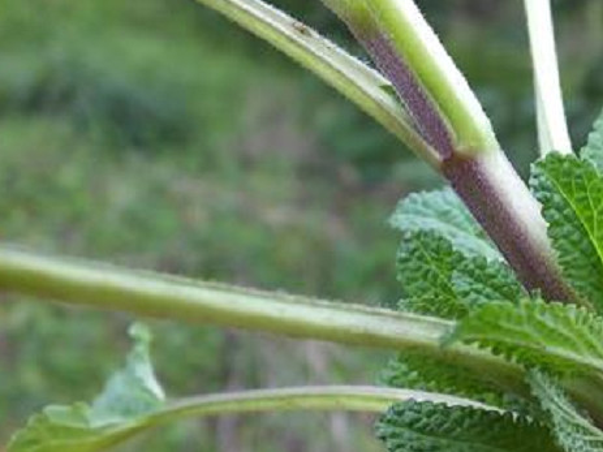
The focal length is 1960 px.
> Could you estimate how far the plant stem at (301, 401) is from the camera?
24.4 cm
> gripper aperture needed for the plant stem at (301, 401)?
0.3 cm
